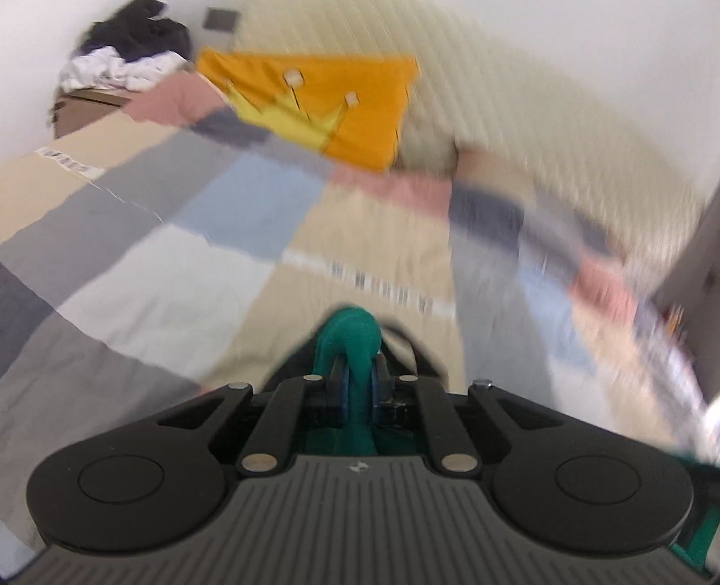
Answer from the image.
### which of the patchwork quilt near (x=157, y=280) and the crown pillow near (x=325, y=103) does the camera see from farther away
crown pillow

### Work out how far the spot at (x=587, y=102) is from the camera's viewpoint. Give it in cm.
75.3

### What depth does the camera see the spot at (x=381, y=40) at? Give it in cm.
76.9

### depth of the spot at (x=187, y=158)
Give it in cm.
49.8

